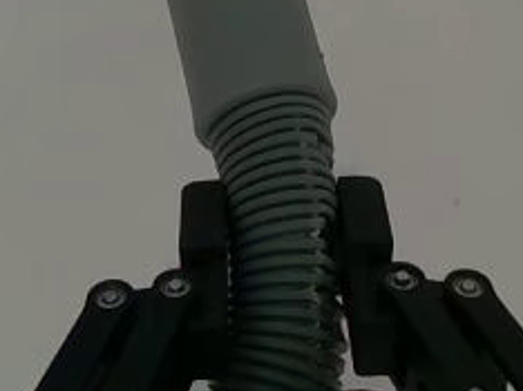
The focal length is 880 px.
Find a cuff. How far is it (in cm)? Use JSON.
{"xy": [242, 30], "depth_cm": 16.8}
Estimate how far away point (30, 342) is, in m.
0.235
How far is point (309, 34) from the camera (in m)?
0.172
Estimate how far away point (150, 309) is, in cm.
14.4
